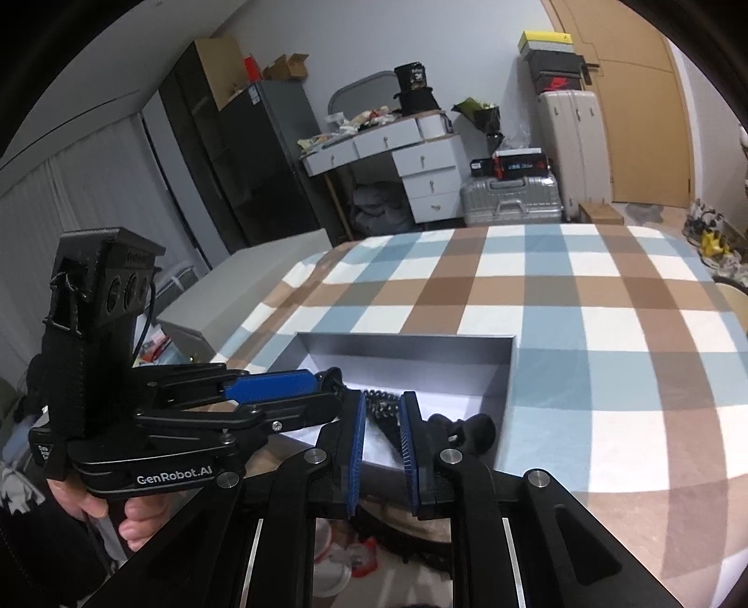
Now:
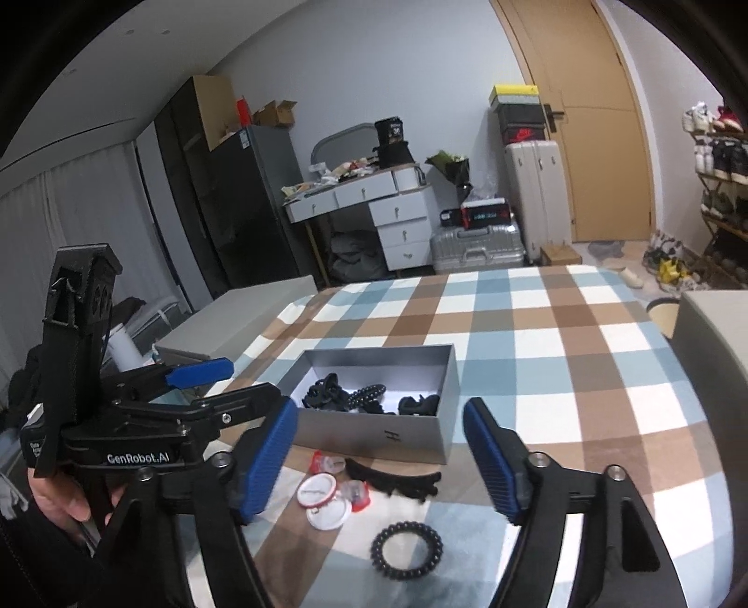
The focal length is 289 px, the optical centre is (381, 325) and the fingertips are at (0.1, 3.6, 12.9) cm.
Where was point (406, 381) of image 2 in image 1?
[439, 382]
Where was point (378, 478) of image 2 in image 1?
[392, 539]
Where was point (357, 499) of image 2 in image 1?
[360, 565]
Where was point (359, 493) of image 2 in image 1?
[362, 559]
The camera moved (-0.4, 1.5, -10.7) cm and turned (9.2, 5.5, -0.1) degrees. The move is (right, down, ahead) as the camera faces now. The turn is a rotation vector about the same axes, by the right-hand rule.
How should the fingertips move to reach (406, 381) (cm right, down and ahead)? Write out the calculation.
Match in image 1: (439, 382)
Lens distortion: small
Without the rotation = (439, 382) rotated by (-9.2, -5.5, 0.1) degrees = (412, 431)
Parallax in y = 431 − 381 = 50 px
Pixels from centre = 431 − 325 = 106 px
Depth = (focal length × move down − pixels from centre × move ahead) ÷ parallax = (289 × 1.5 − 106 × (-10.7)) ÷ 50 = (433.5 − (-1134.2)) ÷ 50 = 1567.7 ÷ 50 = 31.4 cm
Right of the camera ≈ 2.7 cm
Down from the camera ≈ 6.2 cm
From the fingertips = (right, down, depth) − fingertips = (2.7, 6.2, 31.4) − (0.1, 3.6, 12.9) = (2.6, 2.6, 18.5) cm
Between the fingers? no
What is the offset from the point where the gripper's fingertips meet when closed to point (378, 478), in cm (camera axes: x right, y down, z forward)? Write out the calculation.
Match in image 1: (392, 539)
Lens distortion: too large to triangulate
Depth ≈ 22.1 cm
Right of the camera ≈ -0.2 cm
Down from the camera ≈ 13.0 cm
From the fingertips = (right, down, depth) − fingertips = (-0.2, 13.0, 22.1) − (0.1, 3.6, 12.9) = (-0.3, 9.4, 9.2) cm
Between the fingers? no
